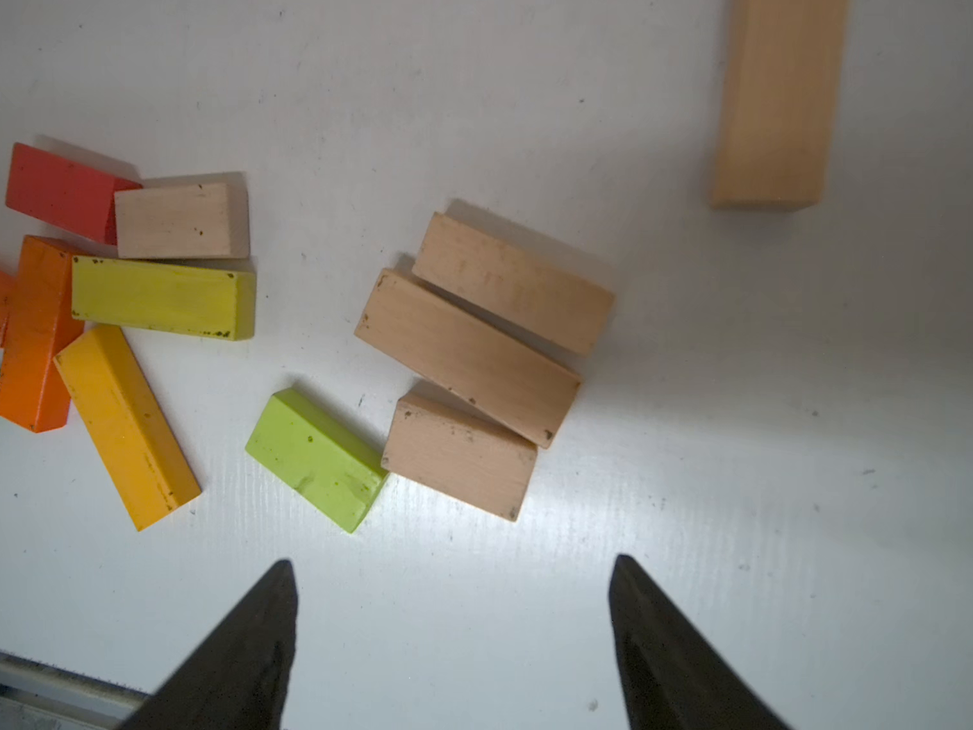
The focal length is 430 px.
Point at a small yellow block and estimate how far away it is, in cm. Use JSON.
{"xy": [127, 293], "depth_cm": 20.4}
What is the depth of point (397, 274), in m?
0.184
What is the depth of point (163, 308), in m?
0.203
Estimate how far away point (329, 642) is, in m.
0.213
